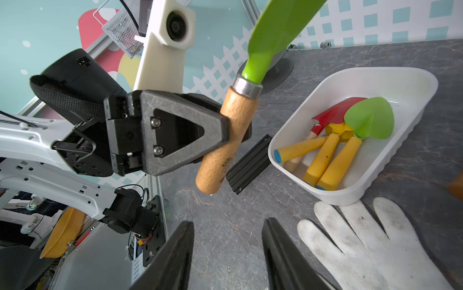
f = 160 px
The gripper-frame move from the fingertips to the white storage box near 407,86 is 12 in to the right, 2 in up and 9 in forward.
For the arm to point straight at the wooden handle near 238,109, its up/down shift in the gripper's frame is 2 in up.
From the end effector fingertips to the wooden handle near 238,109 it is 3 in.
